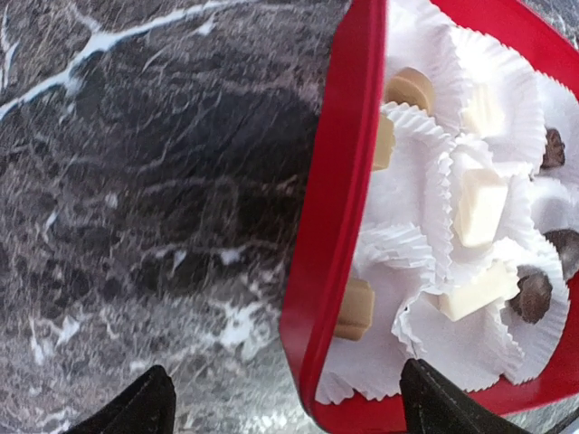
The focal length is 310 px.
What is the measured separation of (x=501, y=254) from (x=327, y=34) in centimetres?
14.1

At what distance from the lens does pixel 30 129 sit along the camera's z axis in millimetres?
121

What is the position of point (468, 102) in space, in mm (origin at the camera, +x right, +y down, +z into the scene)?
(84, -52, 115)

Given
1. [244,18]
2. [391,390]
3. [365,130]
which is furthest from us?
[244,18]

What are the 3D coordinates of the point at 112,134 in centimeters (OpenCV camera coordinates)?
(-7.9, -3.9, 12.7)

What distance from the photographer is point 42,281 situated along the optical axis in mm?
123

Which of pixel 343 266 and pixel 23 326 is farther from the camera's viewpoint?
pixel 23 326

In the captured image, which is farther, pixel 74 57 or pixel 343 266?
pixel 74 57

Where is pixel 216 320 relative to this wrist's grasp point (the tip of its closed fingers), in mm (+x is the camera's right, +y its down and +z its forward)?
(-32, -8, 41)

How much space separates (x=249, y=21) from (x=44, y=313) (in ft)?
0.599

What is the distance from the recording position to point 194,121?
0.132 metres

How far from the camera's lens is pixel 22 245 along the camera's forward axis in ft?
0.398

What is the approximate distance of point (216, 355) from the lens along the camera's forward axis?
134mm

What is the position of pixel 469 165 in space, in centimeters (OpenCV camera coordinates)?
(8.6, -2.4, 12.3)

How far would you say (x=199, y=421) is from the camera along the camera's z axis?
0.133 metres

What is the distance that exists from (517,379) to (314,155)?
0.530 ft

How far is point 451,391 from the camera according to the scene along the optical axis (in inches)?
2.57

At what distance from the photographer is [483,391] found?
0.117m

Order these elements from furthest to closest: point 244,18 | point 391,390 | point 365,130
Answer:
point 244,18, point 391,390, point 365,130

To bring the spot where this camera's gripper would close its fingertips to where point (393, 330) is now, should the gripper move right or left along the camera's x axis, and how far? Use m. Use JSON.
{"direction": "right", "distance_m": 0.047}

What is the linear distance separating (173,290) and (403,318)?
10.4cm

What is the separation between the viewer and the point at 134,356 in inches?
5.08

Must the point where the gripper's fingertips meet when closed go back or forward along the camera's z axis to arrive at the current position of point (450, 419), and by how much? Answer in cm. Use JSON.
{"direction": "back", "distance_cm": 3.4}

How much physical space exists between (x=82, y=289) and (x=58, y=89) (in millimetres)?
104

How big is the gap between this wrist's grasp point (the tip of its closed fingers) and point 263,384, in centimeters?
5.3
